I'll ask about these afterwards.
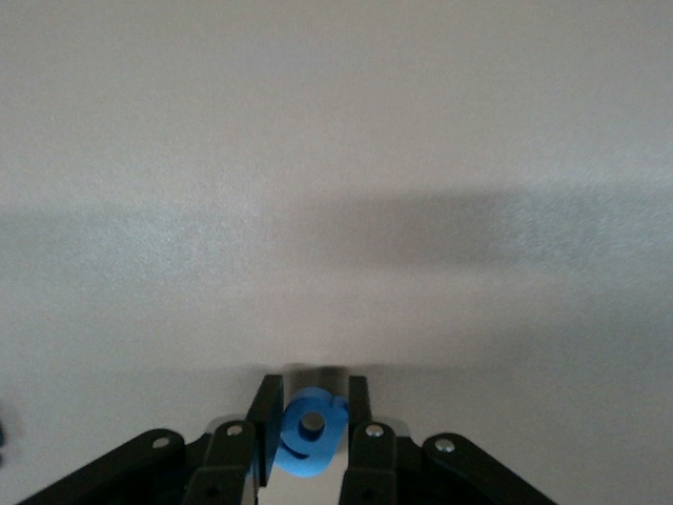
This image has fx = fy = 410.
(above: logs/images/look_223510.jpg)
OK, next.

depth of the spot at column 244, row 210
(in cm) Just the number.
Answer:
16.6
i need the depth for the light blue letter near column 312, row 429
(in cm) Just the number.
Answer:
16.0
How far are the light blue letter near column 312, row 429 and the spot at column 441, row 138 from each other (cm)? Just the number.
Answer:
12.6
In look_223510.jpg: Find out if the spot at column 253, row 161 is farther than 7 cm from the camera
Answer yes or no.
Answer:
Yes.
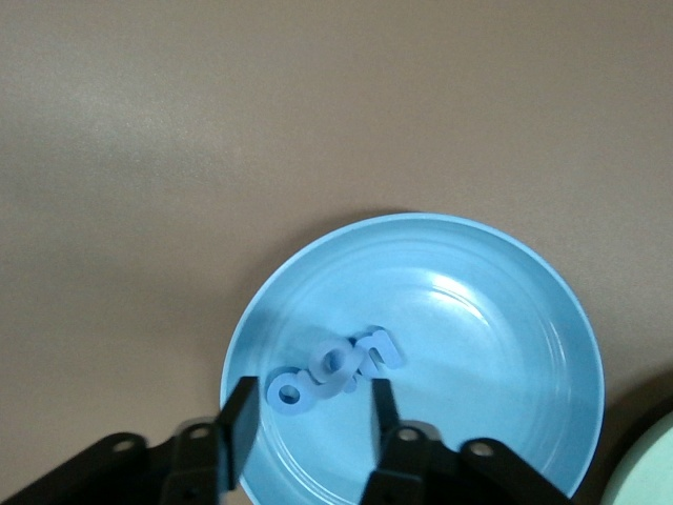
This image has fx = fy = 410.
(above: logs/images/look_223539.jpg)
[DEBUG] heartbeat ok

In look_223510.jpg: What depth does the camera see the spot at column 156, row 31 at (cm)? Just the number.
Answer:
16.3
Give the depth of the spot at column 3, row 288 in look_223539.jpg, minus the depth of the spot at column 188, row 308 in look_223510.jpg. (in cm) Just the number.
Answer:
5.6
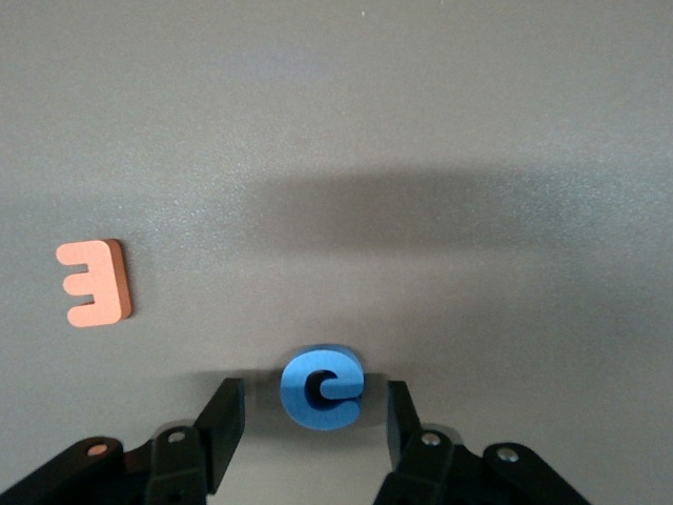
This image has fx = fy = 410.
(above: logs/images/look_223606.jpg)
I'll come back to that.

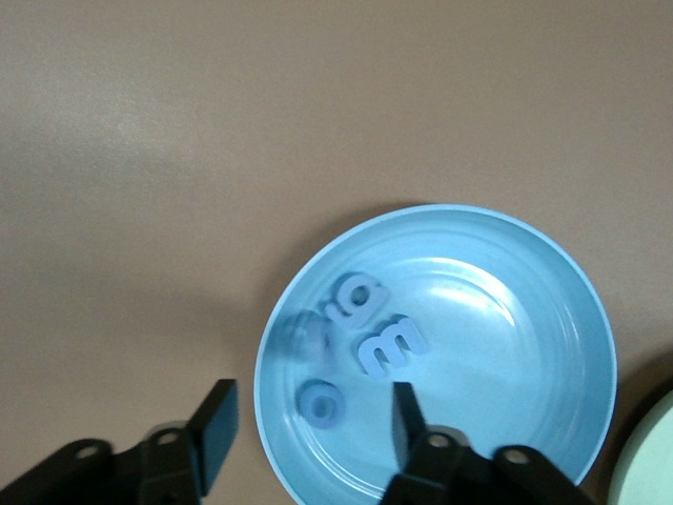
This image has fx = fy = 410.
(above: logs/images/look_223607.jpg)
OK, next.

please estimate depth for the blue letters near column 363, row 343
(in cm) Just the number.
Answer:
22.3
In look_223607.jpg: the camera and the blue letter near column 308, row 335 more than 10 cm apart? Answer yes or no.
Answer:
Yes.
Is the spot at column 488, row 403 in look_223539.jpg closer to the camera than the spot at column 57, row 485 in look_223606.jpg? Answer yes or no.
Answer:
No.
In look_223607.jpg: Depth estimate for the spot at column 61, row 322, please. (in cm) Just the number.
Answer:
22.7
